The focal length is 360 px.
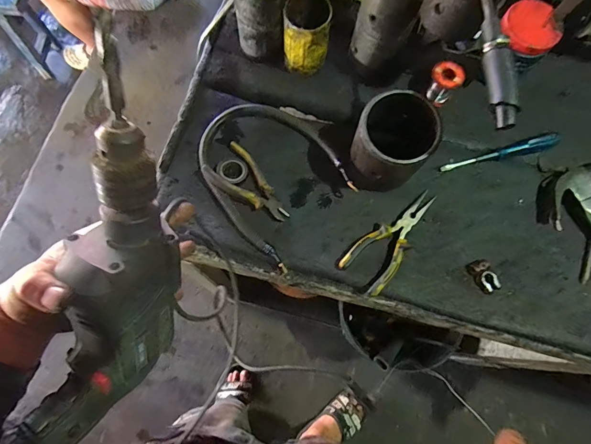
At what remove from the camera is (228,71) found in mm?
634

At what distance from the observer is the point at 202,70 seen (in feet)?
2.042

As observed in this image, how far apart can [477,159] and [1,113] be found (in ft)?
6.183

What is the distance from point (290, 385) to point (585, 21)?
1165 mm

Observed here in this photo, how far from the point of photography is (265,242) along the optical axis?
1.860 ft

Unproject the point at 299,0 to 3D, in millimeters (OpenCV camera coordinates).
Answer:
(6, -349, 568)

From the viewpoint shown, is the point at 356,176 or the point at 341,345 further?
the point at 341,345

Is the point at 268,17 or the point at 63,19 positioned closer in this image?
the point at 268,17

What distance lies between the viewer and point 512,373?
1.204 m

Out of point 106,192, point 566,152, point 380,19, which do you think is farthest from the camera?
point 566,152

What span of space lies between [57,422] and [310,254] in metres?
0.368

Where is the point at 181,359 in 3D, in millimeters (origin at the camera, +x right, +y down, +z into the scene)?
(-385, 464, 1222)

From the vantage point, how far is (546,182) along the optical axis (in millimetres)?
578

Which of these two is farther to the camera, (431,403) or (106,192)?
(431,403)

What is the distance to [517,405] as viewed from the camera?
1192mm

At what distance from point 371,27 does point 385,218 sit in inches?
11.48

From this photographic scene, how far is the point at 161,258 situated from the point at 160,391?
1.116 m

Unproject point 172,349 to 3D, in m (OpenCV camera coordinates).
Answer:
(-0.419, 0.432, 1.228)

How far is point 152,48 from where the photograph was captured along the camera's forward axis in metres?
1.494

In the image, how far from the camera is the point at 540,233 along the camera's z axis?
0.566 metres

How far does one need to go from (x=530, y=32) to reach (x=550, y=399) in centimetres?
113.0

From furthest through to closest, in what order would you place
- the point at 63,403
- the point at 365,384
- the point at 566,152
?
1. the point at 365,384
2. the point at 566,152
3. the point at 63,403

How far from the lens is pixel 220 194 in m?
0.575
